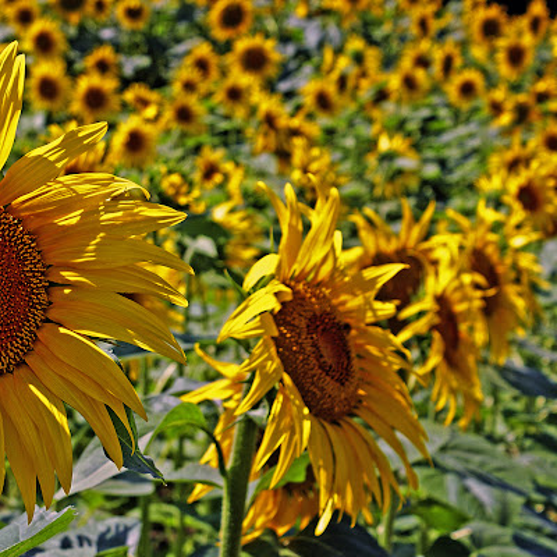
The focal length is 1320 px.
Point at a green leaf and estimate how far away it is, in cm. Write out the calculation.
Position in the image: (131, 450)
Opposite edges: (109, 408), (163, 481)
Size in the image = √((163 - 109)² + (481 - 408)²) = 91 px
Physical size ≈ 4.8 cm
Depth = focal length · physical size / size in the image = 1320 · 4.8 / 91 = 69.6 cm
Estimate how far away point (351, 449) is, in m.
0.86
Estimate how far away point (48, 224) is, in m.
0.73
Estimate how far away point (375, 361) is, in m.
0.91
